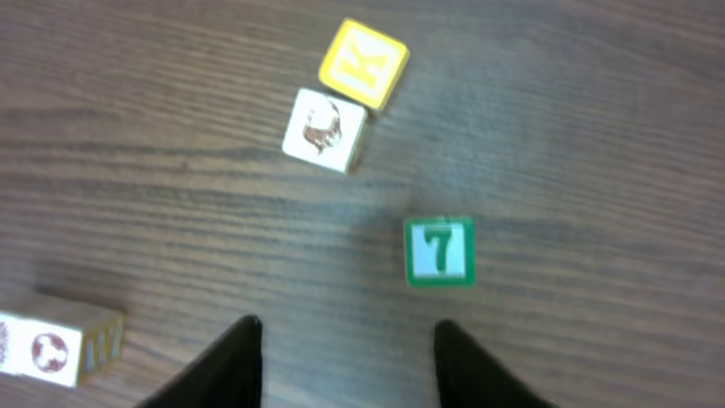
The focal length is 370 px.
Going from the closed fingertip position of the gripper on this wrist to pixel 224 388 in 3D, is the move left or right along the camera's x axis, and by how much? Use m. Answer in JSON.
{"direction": "left", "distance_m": 0.023}

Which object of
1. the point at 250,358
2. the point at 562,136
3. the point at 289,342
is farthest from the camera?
the point at 289,342

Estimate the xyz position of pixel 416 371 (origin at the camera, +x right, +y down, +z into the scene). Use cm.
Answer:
(3.0, 8.8, 19.1)

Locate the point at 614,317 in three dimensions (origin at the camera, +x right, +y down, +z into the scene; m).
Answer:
(0.125, 0.057, 0.179)

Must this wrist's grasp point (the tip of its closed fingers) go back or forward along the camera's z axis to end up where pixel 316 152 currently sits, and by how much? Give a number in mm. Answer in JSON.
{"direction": "forward", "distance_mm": 66}

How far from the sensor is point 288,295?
0.645 feet

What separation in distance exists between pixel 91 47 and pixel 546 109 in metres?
0.244

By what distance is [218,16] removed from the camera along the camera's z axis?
0.631ft

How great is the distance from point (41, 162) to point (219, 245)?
11.6cm

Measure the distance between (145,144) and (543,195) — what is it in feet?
0.692

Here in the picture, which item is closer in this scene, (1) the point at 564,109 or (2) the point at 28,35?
(1) the point at 564,109

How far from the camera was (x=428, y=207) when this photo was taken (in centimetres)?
18.6

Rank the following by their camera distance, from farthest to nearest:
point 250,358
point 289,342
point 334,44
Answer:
point 289,342 → point 334,44 → point 250,358

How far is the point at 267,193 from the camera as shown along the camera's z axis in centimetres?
19.5

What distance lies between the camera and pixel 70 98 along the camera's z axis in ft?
0.671

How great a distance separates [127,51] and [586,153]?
245 millimetres

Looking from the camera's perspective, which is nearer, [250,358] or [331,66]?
[250,358]

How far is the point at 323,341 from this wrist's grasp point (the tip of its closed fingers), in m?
0.110

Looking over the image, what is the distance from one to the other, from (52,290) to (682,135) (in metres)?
0.344

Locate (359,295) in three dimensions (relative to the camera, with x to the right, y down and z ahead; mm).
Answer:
(0, 49, 192)

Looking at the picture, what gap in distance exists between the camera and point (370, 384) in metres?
0.194

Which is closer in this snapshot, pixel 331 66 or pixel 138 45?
pixel 331 66

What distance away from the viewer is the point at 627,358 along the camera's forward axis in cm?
17.9

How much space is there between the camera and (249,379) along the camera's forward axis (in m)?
0.064

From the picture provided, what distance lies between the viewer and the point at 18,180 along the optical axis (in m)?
0.211

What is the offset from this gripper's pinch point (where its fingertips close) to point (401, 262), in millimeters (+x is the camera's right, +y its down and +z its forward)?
(22, -4, 94)

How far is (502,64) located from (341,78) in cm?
8.2
